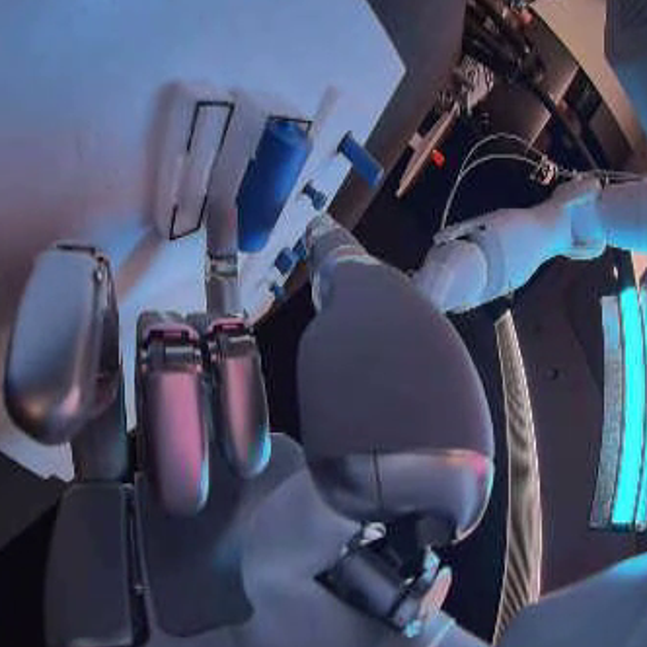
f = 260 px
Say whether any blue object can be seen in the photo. Yes, there is.
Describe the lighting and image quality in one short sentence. The image is somewhat soft and dim, with bluish and pinkish light and dark shadows.
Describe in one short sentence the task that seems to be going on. A robot hand seems to be reaching for or handling blue pegs on a pale board.
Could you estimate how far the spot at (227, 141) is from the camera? 89 millimetres
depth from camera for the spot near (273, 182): 113 millimetres
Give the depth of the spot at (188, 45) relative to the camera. 58 millimetres
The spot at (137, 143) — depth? 66 millimetres
